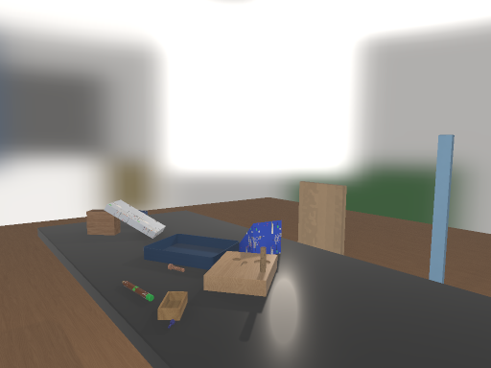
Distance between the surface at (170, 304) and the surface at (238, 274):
13.7 cm
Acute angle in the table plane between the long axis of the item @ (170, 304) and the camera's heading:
1 degree
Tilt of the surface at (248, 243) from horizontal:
90 degrees
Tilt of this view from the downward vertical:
84 degrees
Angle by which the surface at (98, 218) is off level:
90 degrees
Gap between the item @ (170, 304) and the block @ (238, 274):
5.5 cm
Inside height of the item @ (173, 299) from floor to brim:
1.5 cm
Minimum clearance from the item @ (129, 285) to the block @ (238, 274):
9.4 cm
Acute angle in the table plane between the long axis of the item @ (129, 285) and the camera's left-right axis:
44 degrees
